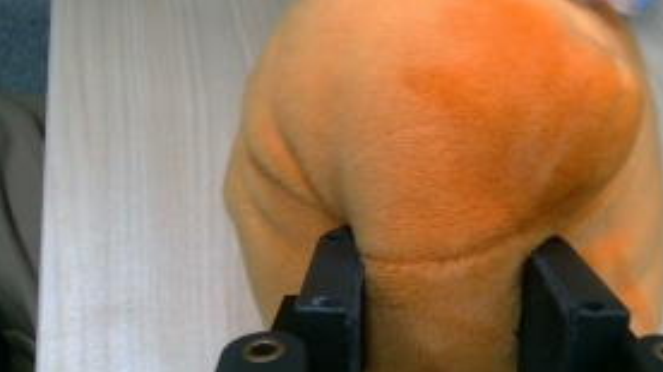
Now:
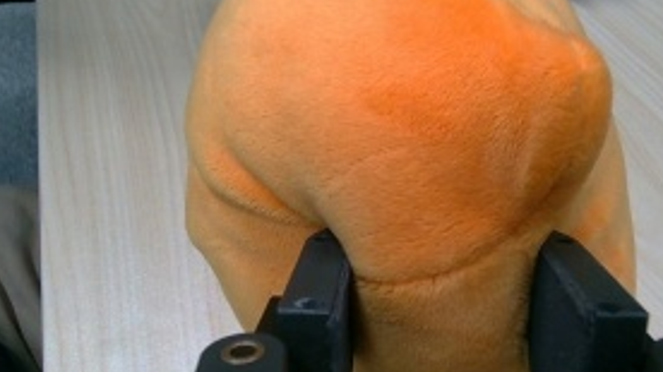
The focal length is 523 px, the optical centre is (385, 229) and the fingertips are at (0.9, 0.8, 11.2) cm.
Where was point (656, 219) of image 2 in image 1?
out of view
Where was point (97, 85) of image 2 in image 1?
[121, 9]
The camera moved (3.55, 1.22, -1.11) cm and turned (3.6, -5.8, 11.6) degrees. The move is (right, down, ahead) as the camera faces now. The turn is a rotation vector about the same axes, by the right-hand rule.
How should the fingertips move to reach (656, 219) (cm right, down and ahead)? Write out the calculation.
Same point in image 1: out of view, so can't triangulate
Depth ≈ 22.5 cm
Right of the camera = (x − centre x) × depth / focal length = (656 − 385) × 22.5 / 523 = 11.7 cm
Down from the camera = (y − centre y) × depth / focal length = (219 − 229) × 22.5 / 523 = -0.4 cm
Offset = (right, down, depth) − fingertips = (11.7, -0.4, 22.5) − (0.9, 0.8, 11.2) = (10.8, -1.2, 11.3) cm
Would closing now pinch that exact spot? no
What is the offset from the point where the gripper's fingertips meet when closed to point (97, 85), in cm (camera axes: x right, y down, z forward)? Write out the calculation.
Same point in image 1: (121, 9)
Lens distortion: small
Without the rotation = (121, 9) rotated by (-3.6, 5.8, -11.6) degrees = (156, 104)
Disparity in x = 156 − 97 = 59 px
Pixels from centre = 156 − 385 = -229 px
Depth = (focal length × move right − pixels from centre × move ahead) / disparity = (523 × 3.55 − (-229) × (-1.11)) / 59 = (1856.65 − 254.19) / 59 = 1602.46 / 59 = 27.2 cm
Right of the camera ≈ -15.1 cm
Down from the camera ≈ -7.6 cm
Offset = (right, down, depth) − fingertips = (-15.1, -7.6, 27.2) − (0.9, 0.8, 11.2) = (-16.0, -8.4, 16.0) cm
Would closing now pinch that exact spot? no
